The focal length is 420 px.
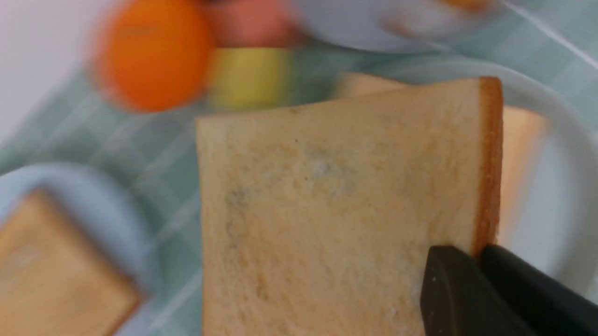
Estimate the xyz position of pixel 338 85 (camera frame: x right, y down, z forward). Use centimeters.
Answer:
(2.4, -5.7, 27.4)

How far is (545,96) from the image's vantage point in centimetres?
25.5

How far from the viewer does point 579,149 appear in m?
0.244

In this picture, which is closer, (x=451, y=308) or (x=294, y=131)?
(x=451, y=308)

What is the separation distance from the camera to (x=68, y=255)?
0.868 ft

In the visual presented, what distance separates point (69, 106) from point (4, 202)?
0.080m

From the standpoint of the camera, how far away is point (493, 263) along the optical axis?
0.342ft

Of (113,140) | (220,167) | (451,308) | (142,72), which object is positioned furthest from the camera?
(113,140)

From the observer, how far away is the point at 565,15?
265 millimetres

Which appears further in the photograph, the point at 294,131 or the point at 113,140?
the point at 113,140

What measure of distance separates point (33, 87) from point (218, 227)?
0.780 ft

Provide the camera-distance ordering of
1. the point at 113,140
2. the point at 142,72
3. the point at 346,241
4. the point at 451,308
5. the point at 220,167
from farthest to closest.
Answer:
the point at 113,140 → the point at 142,72 → the point at 220,167 → the point at 346,241 → the point at 451,308

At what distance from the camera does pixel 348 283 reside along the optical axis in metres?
0.126

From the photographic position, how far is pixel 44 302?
0.262m

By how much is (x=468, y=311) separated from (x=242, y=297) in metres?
0.085

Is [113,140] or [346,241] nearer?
[346,241]

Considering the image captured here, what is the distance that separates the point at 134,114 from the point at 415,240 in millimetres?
247

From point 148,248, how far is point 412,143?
21.4cm

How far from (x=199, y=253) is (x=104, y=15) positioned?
0.185 meters

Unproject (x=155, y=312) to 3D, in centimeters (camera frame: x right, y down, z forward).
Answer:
(-9.2, 8.7, 26.6)

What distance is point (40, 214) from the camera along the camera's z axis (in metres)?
0.274

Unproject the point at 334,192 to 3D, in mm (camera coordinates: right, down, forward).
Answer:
(10, 6, 127)

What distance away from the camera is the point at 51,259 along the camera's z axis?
0.266 meters
